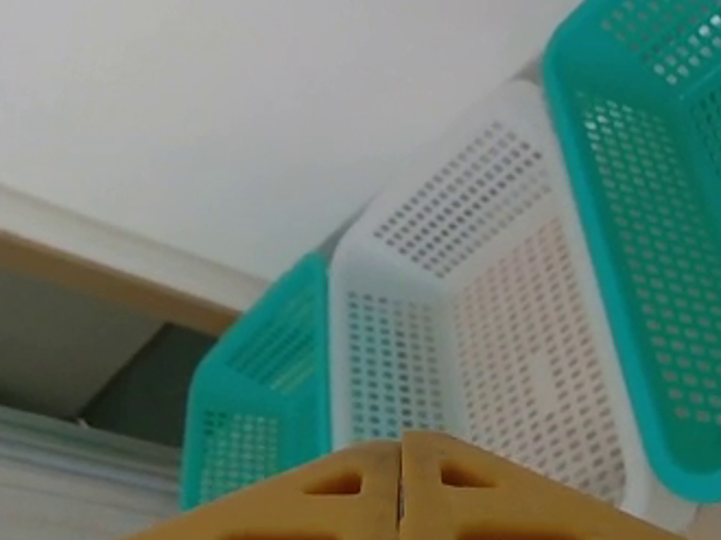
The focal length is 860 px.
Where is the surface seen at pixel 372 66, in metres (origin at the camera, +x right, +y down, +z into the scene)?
(0.011, -0.175, 0.726)

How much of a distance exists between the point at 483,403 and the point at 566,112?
25.1 centimetres

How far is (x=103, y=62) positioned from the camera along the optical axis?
0.712m

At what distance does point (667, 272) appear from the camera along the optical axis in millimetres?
511

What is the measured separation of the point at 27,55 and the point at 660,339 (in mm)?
541

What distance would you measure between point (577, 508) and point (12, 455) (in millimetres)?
1064

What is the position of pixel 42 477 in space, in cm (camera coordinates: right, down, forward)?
(-36.8, 23.8, 105.0)

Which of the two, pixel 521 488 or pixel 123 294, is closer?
pixel 521 488

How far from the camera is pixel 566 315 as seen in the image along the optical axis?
0.648 m

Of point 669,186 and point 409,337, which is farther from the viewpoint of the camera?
point 409,337

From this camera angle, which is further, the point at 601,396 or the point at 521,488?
the point at 601,396

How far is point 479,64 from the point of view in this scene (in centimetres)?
72.9

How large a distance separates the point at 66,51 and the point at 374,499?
27.42 inches

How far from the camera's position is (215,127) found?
2.558 feet

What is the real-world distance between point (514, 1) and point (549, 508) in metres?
0.654

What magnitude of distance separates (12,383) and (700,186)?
374.5 centimetres

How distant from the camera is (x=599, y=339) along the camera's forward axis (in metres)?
0.483

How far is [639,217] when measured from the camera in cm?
53.1

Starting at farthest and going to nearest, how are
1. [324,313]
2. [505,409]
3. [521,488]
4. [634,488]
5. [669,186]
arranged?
1. [324,313]
2. [505,409]
3. [669,186]
4. [634,488]
5. [521,488]

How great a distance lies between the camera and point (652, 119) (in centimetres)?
60.7

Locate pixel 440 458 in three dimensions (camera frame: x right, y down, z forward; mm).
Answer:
(8, 18, 88)

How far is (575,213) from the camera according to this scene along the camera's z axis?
1.747 feet

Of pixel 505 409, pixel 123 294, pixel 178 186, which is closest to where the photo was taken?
pixel 505 409
